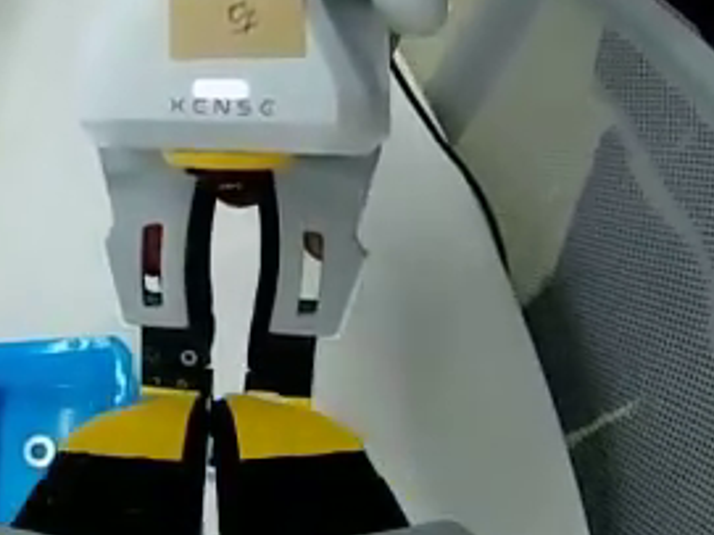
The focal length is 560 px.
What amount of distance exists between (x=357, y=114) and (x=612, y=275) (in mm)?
294

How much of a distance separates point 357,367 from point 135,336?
133 mm

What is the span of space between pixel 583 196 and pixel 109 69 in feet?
1.11

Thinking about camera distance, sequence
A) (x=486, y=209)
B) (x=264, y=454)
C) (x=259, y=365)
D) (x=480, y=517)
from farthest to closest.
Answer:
(x=486, y=209) > (x=480, y=517) > (x=259, y=365) > (x=264, y=454)

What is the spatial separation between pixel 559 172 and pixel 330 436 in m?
0.33

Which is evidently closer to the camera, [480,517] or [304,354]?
[304,354]

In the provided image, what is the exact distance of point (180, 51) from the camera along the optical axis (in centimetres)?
9.2

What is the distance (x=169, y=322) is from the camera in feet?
0.57

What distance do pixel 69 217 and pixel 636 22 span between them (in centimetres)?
40.3

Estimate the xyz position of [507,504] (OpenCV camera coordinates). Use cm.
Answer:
(8.9, 13.2, 28.3)

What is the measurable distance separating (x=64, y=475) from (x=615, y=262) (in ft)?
1.13

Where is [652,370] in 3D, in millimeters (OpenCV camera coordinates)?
(187, 72, 312)

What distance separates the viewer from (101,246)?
34.8 cm

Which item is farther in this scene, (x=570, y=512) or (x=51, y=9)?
(x=51, y=9)

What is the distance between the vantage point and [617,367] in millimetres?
336

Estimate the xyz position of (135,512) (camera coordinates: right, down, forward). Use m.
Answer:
(-0.028, 0.037, 0.070)

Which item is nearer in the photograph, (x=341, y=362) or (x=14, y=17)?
(x=341, y=362)

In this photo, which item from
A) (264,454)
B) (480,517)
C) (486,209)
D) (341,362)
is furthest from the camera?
(486,209)

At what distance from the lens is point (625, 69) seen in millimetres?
310

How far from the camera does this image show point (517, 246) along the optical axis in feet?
1.34

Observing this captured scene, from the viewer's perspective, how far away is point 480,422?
30.8 cm

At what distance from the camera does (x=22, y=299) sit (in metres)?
0.32

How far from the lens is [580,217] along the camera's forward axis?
365 mm
